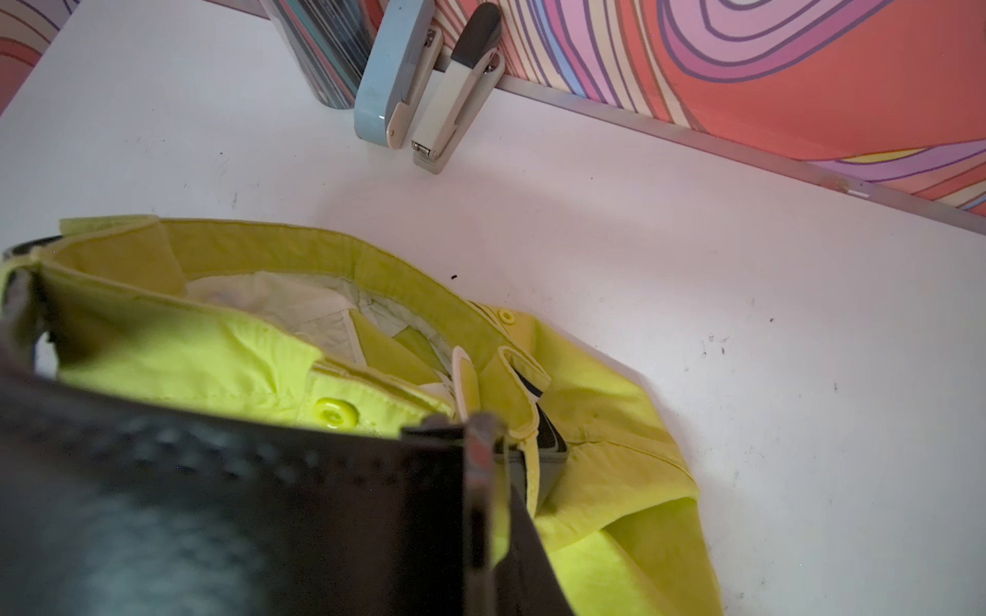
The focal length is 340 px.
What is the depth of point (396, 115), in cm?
34.9
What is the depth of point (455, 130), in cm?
36.2
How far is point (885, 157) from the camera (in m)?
0.347
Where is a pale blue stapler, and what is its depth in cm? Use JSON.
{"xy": [405, 52], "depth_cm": 33.3}
